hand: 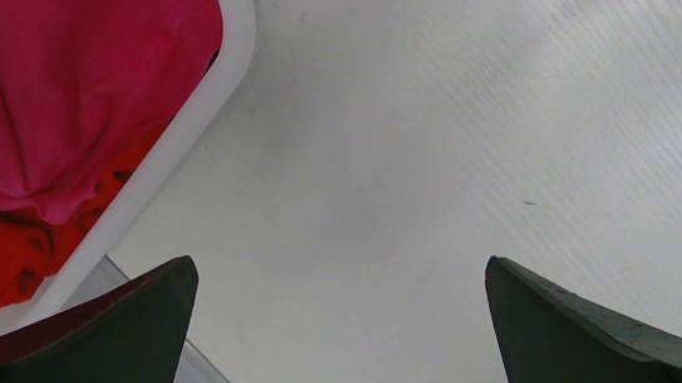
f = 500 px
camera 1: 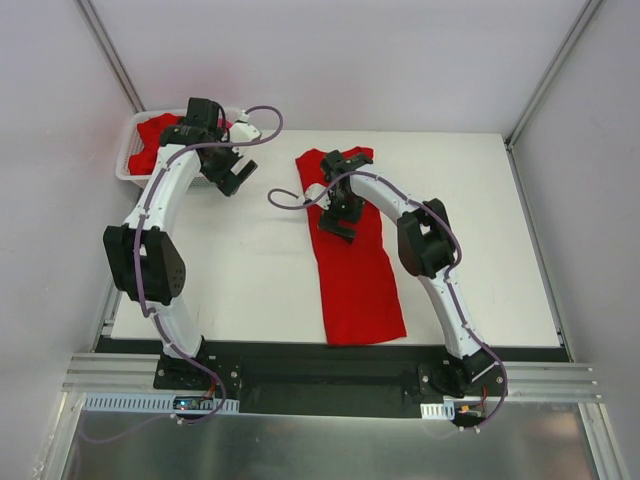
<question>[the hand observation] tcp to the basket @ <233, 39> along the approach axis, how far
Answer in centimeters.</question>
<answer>10.1 cm</answer>
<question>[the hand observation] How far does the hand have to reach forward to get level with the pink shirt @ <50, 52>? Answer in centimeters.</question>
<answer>10.8 cm</answer>
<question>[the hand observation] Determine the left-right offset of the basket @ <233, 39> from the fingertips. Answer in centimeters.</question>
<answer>left 4.4 cm</answer>
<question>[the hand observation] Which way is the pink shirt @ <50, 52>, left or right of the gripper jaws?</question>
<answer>left</answer>
